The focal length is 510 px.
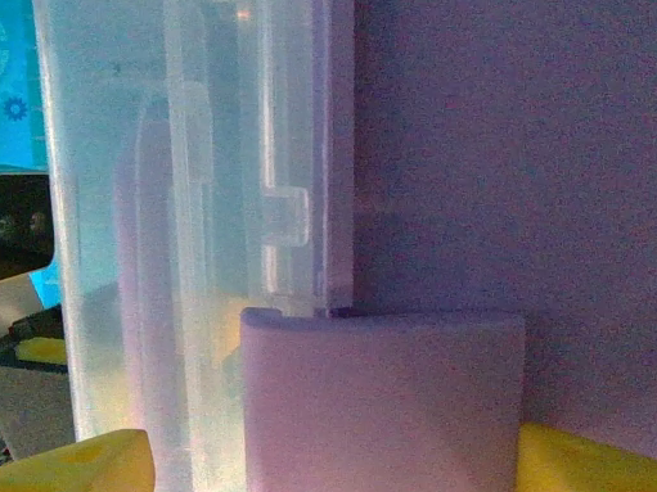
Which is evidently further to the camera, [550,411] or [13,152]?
[13,152]

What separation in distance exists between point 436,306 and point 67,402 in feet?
0.40

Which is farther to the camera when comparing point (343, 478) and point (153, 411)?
point (153, 411)

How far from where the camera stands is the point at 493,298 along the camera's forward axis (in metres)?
0.09

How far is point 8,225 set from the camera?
0.623 feet

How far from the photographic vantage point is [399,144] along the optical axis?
0.09m

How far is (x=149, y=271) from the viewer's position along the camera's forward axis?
0.10 metres

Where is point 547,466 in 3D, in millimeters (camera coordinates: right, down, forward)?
(32, 33, 73)

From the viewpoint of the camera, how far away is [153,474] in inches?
3.63

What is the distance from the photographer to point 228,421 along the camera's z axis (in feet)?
0.33

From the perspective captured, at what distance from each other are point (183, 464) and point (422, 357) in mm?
60

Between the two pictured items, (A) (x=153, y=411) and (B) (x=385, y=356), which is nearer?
(B) (x=385, y=356)

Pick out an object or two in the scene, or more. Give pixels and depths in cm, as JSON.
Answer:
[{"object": "purple latch", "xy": [383, 429], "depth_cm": 7.8}]

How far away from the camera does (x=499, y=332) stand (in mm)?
81

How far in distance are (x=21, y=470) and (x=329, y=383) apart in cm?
4.7

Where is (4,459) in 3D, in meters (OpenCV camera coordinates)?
(-0.106, 0.070, 0.157)

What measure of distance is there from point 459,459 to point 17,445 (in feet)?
0.46

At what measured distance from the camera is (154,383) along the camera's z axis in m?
0.10
